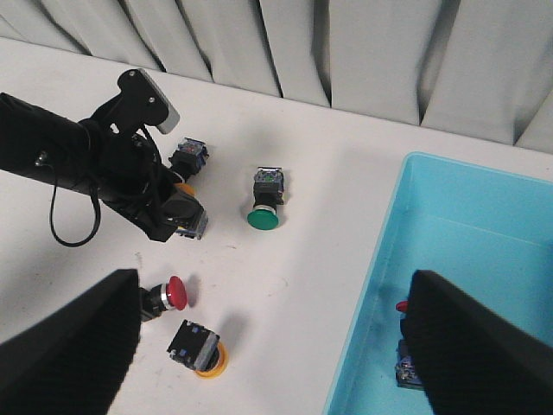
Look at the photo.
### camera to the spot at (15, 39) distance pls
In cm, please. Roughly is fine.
82 cm

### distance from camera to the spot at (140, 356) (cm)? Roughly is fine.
47 cm

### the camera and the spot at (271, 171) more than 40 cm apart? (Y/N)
Y

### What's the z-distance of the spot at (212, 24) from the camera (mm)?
558 mm

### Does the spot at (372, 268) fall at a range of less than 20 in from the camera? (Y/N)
Y

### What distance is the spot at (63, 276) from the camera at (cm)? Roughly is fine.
53 cm

